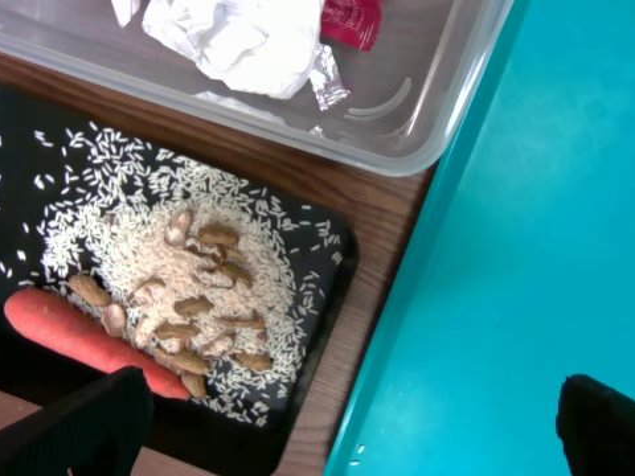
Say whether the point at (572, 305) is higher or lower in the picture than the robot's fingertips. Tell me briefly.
In the picture, the point at (572, 305) appears higher than the robot's fingertips.
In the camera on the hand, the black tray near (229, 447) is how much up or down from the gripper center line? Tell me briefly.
About 7.3 inches down.
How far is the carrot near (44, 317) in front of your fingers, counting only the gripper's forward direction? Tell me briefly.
6.1 inches.
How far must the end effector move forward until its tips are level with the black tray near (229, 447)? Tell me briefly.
5.1 inches from the fingertips.
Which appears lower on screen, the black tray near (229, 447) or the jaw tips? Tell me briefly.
The black tray near (229, 447) is lower in the picture.
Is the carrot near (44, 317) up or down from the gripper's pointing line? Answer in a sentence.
It's down.
